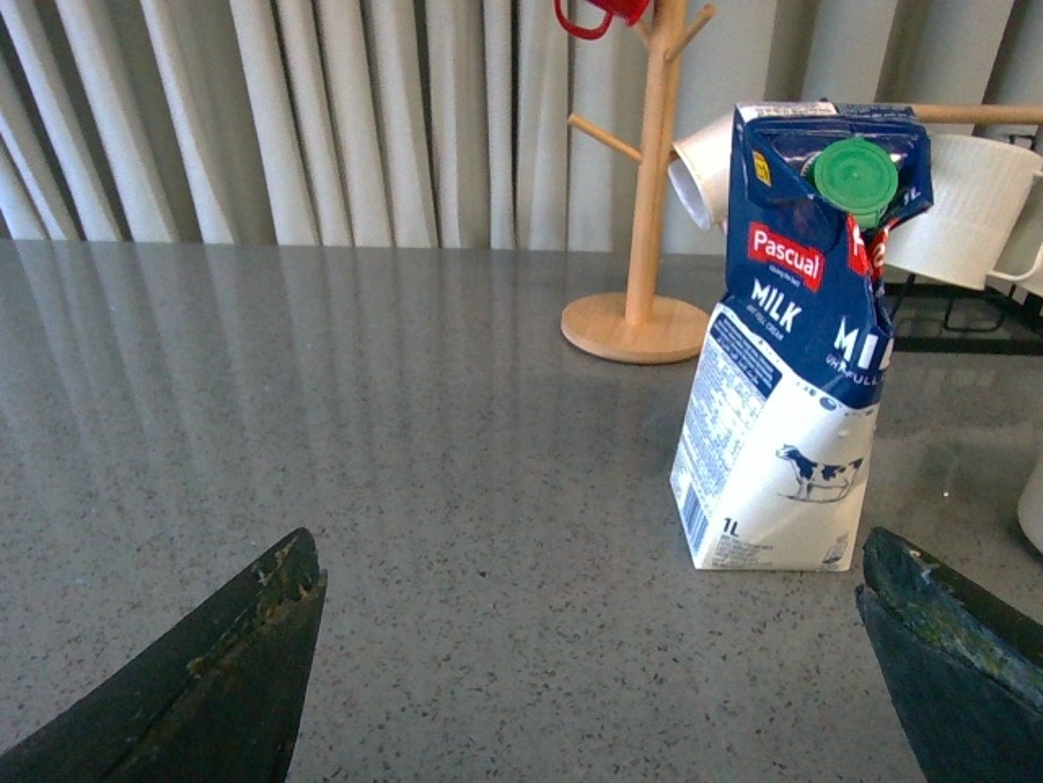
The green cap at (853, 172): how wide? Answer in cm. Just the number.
2.9
